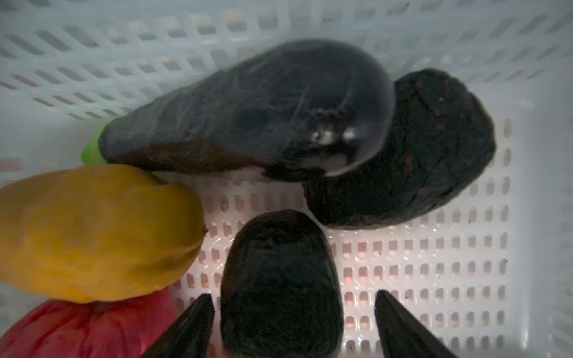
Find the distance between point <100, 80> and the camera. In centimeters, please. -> Approx. 8.7 centimeters.
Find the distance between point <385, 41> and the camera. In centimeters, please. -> Approx. 7.6 centimeters.
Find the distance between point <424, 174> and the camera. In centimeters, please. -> Approx. 7.3 centimeters.
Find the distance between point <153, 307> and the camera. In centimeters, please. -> Approx. 10.8 centimeters.
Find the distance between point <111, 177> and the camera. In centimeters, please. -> Approx. 8.5 centimeters.
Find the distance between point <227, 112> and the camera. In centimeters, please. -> Approx. 6.4 centimeters.
